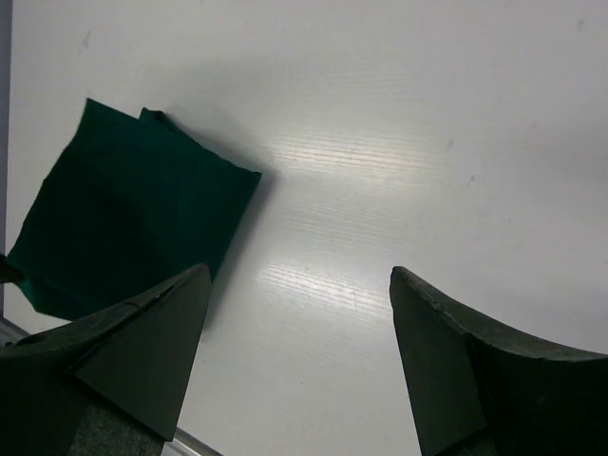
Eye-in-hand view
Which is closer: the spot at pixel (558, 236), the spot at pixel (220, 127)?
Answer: The spot at pixel (558, 236)
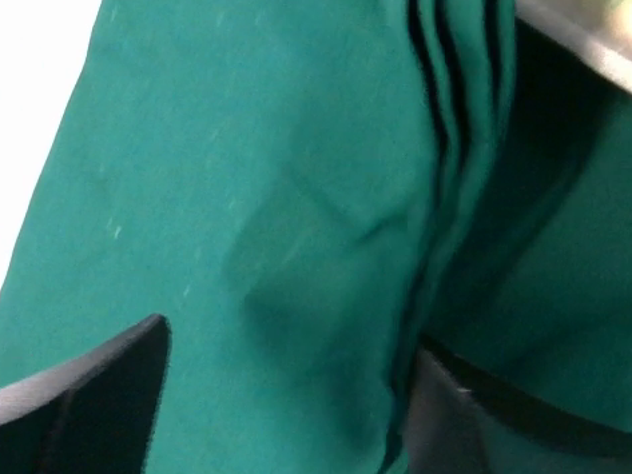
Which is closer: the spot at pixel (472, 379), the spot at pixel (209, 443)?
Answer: The spot at pixel (472, 379)
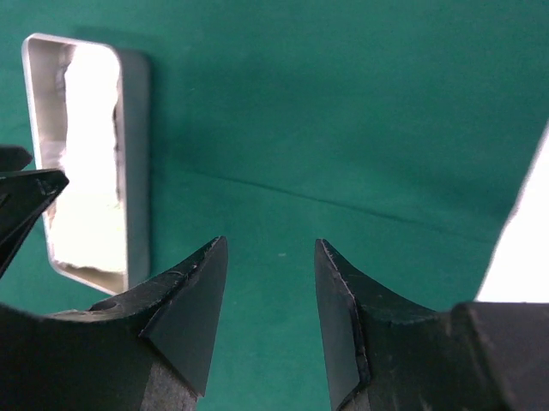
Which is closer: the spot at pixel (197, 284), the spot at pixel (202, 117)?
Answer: The spot at pixel (197, 284)
